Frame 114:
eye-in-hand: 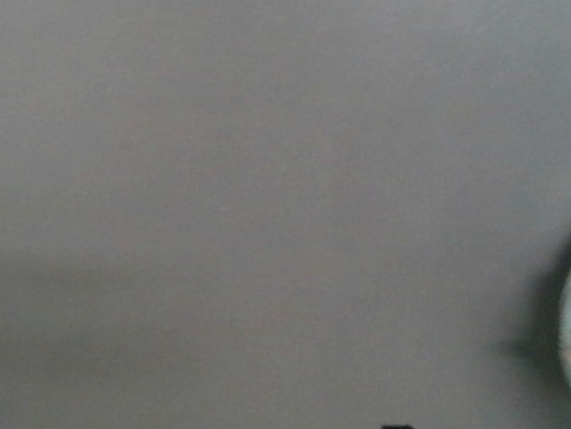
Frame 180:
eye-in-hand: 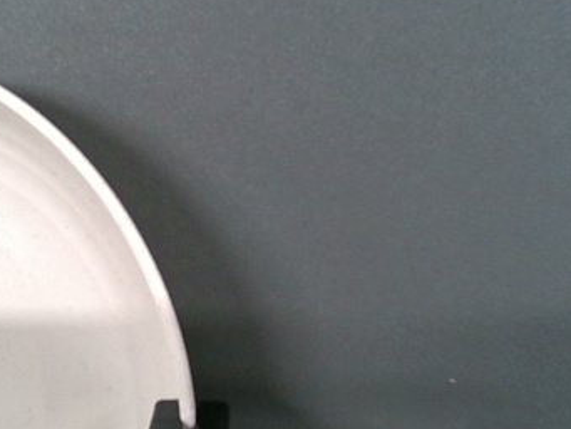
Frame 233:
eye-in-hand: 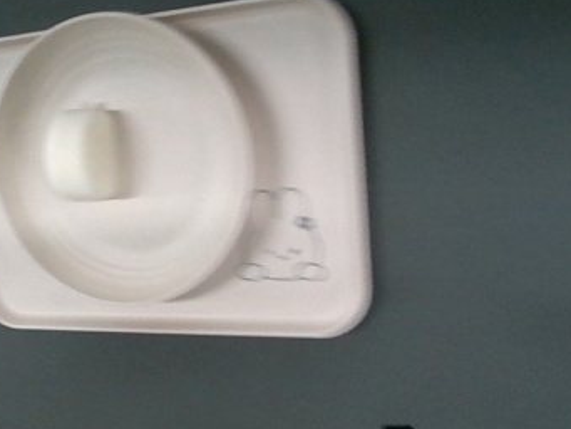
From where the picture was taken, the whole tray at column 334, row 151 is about 413 millimeters away.
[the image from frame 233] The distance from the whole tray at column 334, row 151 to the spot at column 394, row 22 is 85 millimeters.
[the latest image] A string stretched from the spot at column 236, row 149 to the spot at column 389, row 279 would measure 129 millimeters.
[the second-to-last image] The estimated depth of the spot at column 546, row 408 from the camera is 169 millimeters.
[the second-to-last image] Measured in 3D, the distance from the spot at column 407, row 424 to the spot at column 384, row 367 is 16 millimeters.
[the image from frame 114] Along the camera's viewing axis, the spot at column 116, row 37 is 550 millimeters out.
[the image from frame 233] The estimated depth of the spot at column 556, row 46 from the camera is 379 millimeters.
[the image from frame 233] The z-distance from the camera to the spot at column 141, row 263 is 458 millimeters.
